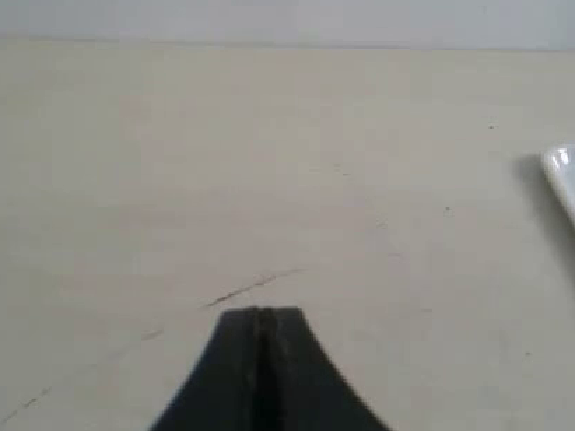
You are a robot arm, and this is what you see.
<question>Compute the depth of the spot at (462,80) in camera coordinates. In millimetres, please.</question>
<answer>approximately 635 mm</answer>
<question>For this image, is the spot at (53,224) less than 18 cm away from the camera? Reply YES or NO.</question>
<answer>NO</answer>
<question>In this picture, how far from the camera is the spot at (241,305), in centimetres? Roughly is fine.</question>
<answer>approximately 38 cm</answer>
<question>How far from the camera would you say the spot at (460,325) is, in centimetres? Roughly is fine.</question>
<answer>approximately 38 cm</answer>
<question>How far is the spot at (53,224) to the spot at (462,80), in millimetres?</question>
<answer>approximately 391 mm</answer>
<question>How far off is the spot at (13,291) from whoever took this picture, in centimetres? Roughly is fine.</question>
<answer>approximately 38 cm</answer>
